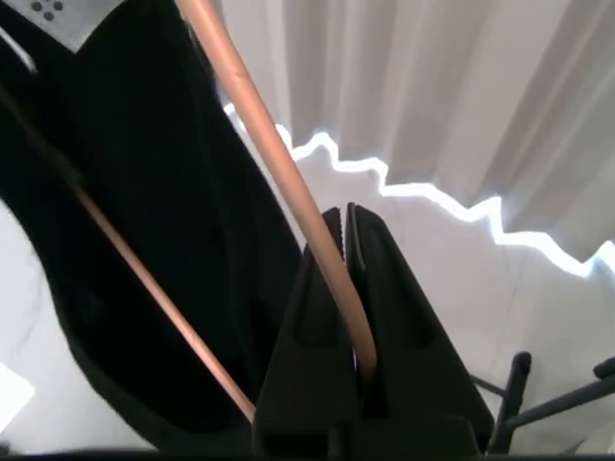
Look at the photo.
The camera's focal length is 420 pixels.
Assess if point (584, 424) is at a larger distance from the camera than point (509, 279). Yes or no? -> no
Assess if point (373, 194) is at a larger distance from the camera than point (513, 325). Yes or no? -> yes
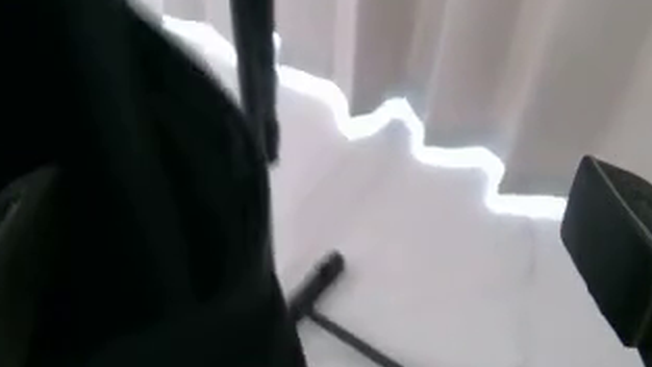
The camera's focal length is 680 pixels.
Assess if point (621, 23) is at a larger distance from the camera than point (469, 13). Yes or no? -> no
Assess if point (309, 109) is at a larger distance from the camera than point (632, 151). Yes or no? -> yes
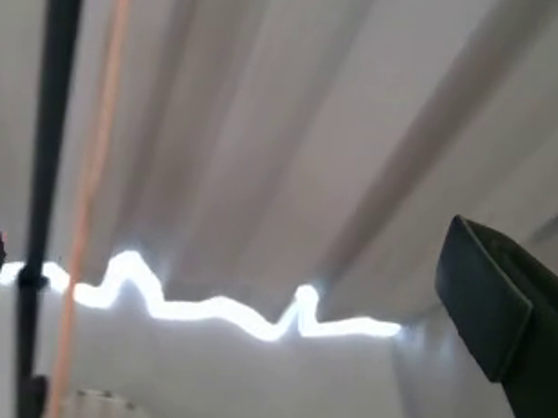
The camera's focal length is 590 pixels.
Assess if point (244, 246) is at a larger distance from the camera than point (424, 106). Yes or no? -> yes
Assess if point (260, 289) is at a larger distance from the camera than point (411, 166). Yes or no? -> yes
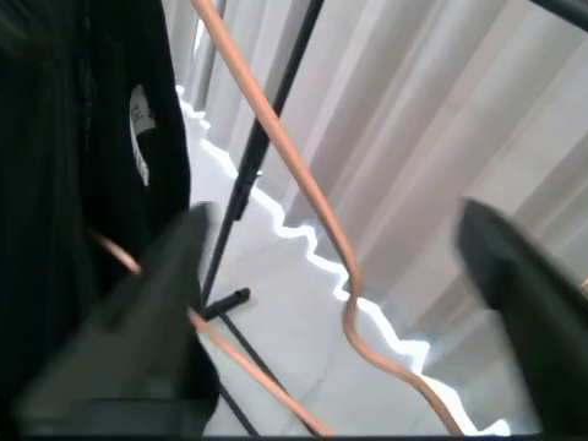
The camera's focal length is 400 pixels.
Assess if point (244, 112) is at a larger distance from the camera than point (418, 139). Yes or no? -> yes
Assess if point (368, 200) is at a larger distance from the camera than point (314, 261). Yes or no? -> no
